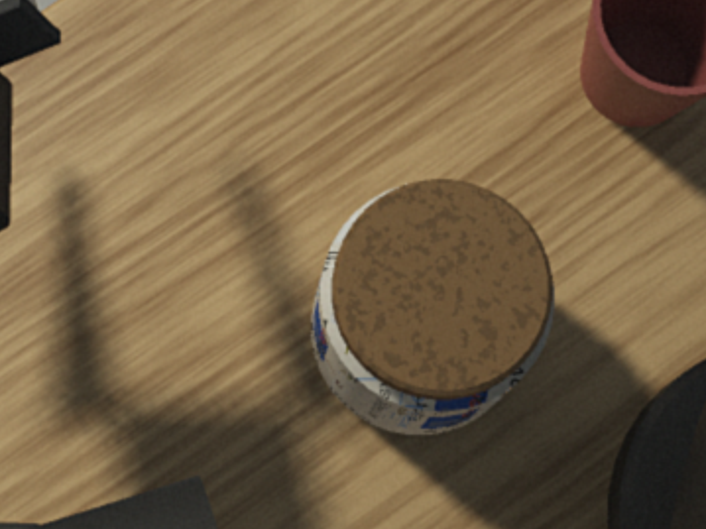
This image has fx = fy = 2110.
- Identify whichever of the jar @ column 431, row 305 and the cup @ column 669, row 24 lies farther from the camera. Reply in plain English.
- The cup is the farther one.
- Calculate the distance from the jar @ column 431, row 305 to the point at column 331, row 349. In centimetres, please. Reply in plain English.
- My estimate is 4.8 cm.
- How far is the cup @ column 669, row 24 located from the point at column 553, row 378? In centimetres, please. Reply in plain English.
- About 16.0 cm apart.
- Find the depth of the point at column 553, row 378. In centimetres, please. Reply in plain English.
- Roughly 88.7 cm.
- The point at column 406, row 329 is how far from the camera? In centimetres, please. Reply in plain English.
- 77.9 cm.
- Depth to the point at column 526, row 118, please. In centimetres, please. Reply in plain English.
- Roughly 90.8 cm from the viewpoint.
